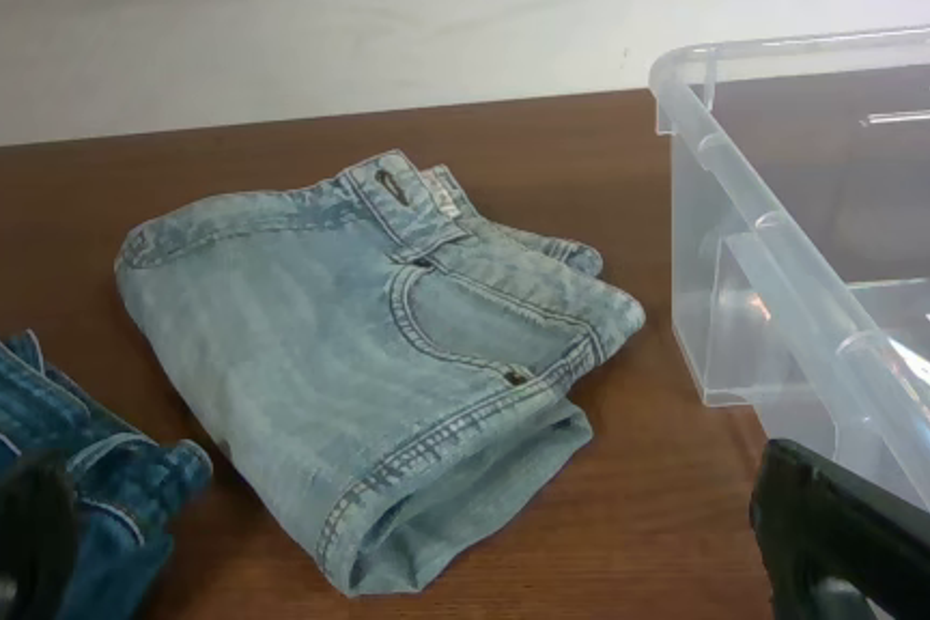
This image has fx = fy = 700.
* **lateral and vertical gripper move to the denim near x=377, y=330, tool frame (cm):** left: 2.0 / down: 11.5
